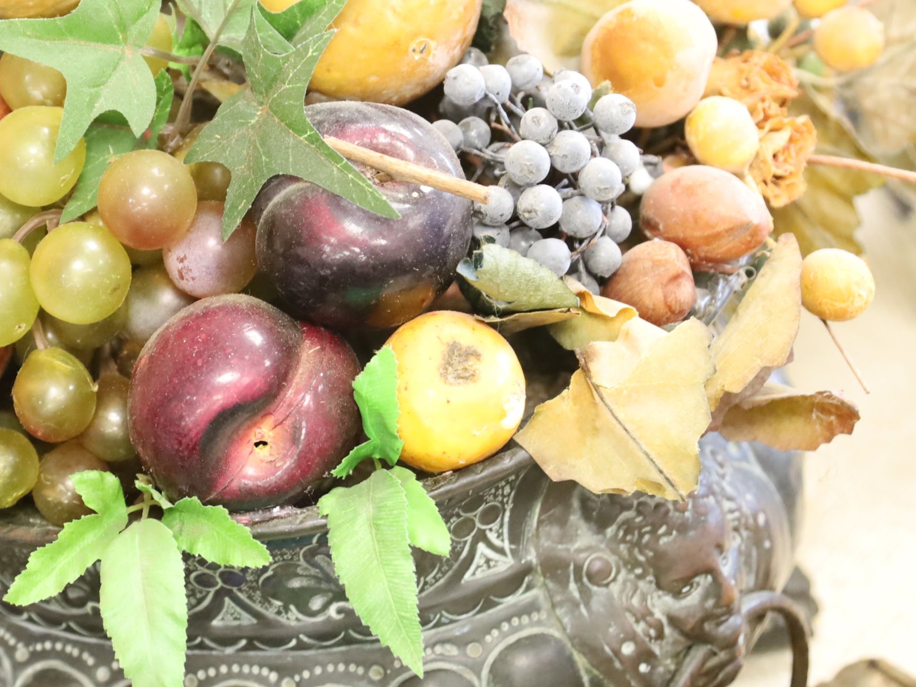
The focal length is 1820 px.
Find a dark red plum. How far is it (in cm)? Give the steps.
Pixel: (242, 405)
Edges: (130, 398), (357, 411)
Size in the image = √((357 - 130)² + (411 - 398)²) = 227 px
True size ≈ 5.3 cm
Depth = focal length · true size / size in the image = 1820 · 5.3 / 227 = 42.5 cm
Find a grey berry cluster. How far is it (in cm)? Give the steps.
Pixel: (546, 161)
Edges: (471, 49), (616, 270)
Size in the image = √((616 - 471)² + (270 - 49)²) = 264 px
True size ≈ 6.5 cm
Depth = focal length · true size / size in the image = 1820 · 6.5 / 264 = 44.8 cm
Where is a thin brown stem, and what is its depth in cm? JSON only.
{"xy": [907, 177], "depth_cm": 46.1}
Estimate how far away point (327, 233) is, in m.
0.421
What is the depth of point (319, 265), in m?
0.423
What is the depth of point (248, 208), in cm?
44.0
